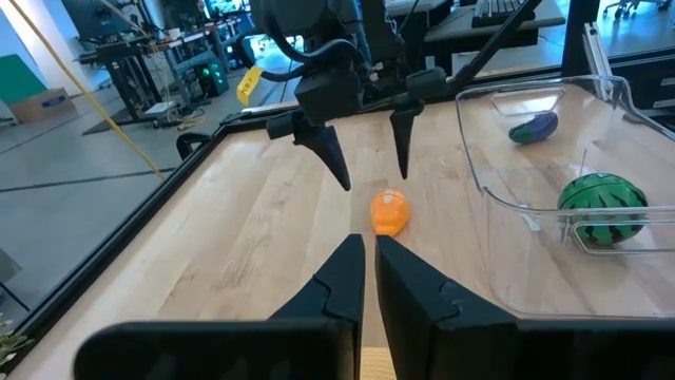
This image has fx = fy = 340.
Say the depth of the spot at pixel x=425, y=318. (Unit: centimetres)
The depth is 6.3 centimetres.

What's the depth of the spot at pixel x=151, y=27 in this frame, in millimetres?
Close to 3615 millimetres.

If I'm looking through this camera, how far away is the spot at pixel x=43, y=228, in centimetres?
It's about 226.2 centimetres away.

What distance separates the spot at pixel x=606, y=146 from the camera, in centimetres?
Approximately 44.9 centimetres.

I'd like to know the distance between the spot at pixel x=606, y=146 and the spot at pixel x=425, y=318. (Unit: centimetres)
Close to 52.1 centimetres.

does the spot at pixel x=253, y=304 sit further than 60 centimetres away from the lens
No.

